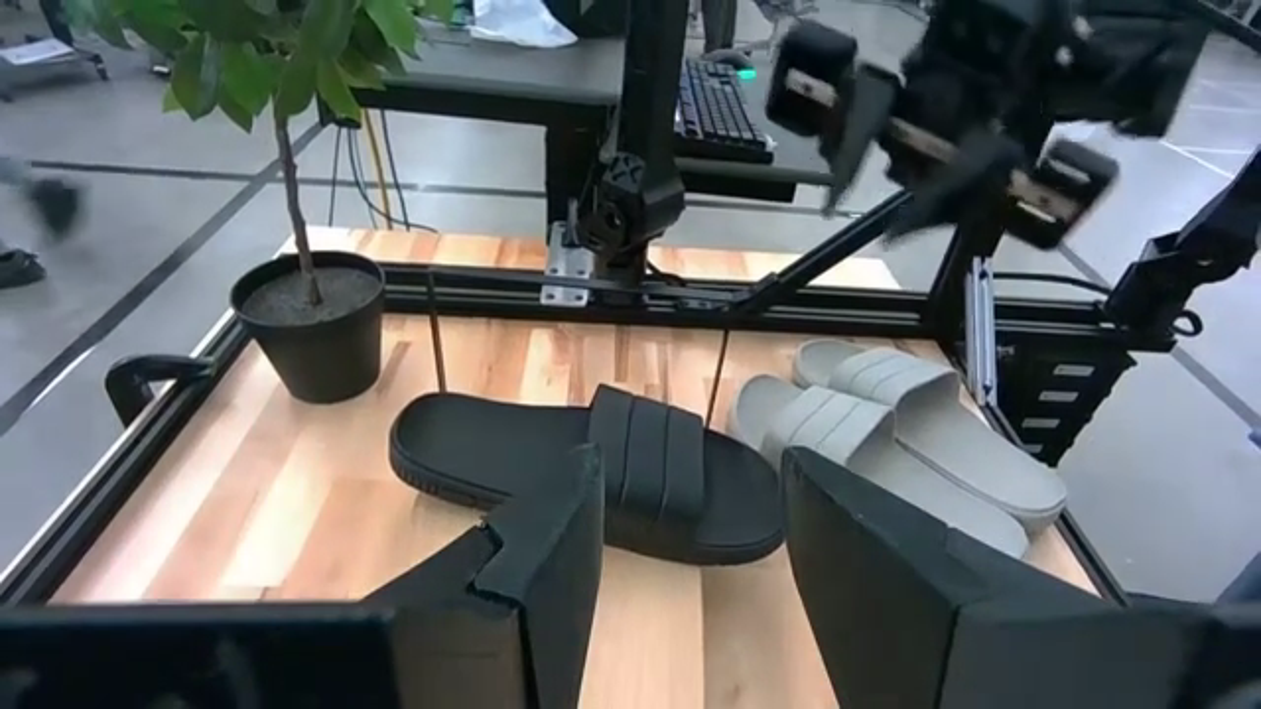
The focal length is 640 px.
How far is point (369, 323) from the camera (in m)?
0.54
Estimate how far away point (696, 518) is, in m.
0.38
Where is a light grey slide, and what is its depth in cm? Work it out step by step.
Position in the image: (881, 375)
Opposite edges: (820, 341), (1065, 499)
Apparent size = √((1065 − 820)² + (499 − 341)²) = 292 px
Physical size ≈ 25.0 cm
Depth = focal length × physical size ÷ apparent size = 640 × 25.0 ÷ 292 = 54.8 cm
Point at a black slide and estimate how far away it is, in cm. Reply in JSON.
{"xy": [694, 513], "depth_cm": 38.0}
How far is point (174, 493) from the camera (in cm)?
47.8
